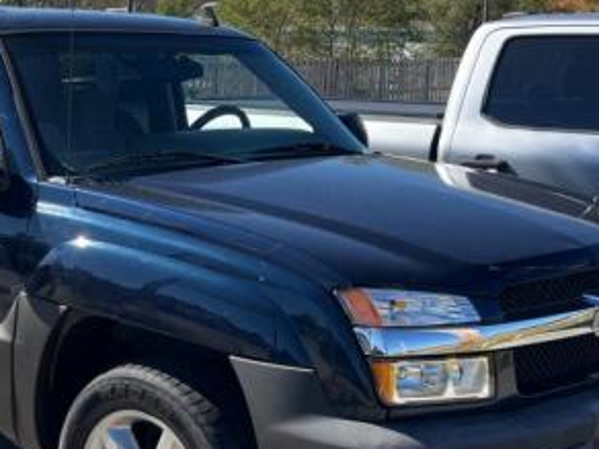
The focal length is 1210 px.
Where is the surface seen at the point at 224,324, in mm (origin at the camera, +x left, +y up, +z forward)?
(196, -263, 3160)

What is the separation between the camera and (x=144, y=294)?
3332 mm

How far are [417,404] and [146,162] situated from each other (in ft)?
4.57

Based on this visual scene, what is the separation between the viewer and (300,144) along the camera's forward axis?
4.59m

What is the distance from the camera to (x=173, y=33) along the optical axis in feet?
15.5

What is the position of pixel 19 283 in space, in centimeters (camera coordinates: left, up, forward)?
(86, -18, 368)

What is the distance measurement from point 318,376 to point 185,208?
28.6 inches

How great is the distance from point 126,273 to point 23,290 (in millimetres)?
459

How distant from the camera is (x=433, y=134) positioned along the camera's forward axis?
6981 millimetres

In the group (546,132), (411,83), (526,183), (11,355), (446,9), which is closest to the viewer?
(11,355)

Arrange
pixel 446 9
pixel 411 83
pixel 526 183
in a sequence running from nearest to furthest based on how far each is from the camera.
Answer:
pixel 526 183, pixel 411 83, pixel 446 9

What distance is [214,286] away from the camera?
3198mm

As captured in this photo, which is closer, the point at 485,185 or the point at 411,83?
the point at 485,185

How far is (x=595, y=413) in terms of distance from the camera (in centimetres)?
336

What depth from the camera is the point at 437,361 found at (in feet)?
10.2

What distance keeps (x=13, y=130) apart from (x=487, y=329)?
1689 millimetres

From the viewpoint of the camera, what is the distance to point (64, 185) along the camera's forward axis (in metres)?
3.71

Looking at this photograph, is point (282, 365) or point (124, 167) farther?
point (124, 167)

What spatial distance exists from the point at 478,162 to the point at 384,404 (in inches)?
141

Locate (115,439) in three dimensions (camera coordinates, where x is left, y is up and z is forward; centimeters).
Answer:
(53, -63, 349)

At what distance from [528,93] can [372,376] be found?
3.88 m

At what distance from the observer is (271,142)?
451 cm
